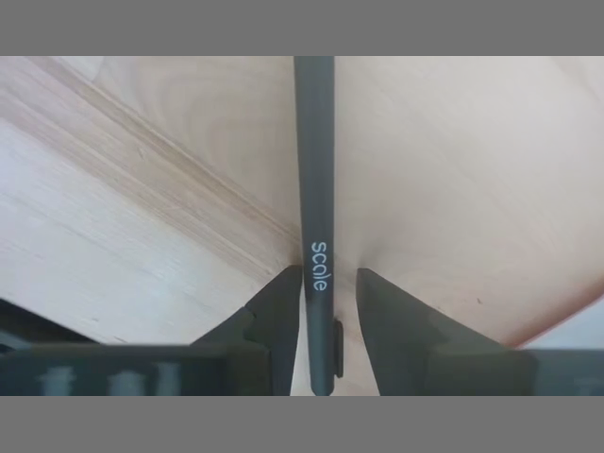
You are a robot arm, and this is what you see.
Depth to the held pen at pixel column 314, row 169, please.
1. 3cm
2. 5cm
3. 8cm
3.
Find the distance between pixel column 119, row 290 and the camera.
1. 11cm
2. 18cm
1.
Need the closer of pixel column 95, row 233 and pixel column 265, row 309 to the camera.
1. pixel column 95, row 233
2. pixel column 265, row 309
2.
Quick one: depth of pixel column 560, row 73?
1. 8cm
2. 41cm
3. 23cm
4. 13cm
1.
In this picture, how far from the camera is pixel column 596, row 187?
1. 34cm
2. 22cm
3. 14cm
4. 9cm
4.
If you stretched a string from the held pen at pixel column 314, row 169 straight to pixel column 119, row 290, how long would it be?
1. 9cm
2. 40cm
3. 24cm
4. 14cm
1.
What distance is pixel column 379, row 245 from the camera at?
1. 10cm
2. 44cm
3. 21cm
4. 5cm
1.
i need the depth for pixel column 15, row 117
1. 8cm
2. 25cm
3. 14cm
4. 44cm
1.
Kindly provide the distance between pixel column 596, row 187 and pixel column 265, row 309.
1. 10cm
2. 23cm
1.
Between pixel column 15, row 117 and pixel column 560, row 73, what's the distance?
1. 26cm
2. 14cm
2.
